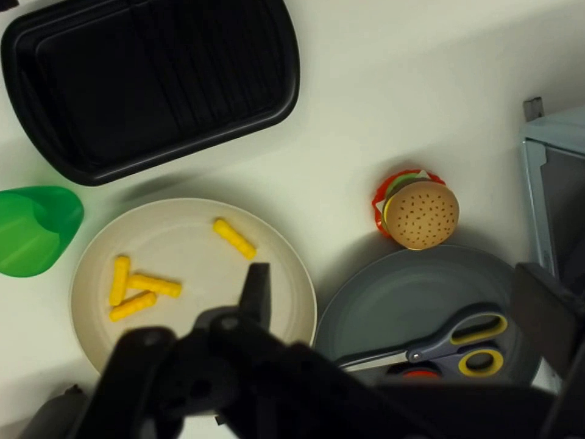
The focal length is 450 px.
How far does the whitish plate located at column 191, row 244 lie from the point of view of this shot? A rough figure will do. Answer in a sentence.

The depth is 469 mm.

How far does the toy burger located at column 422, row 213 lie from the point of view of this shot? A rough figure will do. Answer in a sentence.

The depth is 401 mm.

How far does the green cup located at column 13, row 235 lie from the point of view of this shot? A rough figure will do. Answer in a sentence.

The depth is 430 mm.

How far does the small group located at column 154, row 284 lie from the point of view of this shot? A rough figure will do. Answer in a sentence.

The depth is 471 mm.

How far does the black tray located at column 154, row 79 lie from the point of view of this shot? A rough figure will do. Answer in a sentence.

The depth is 420 mm.

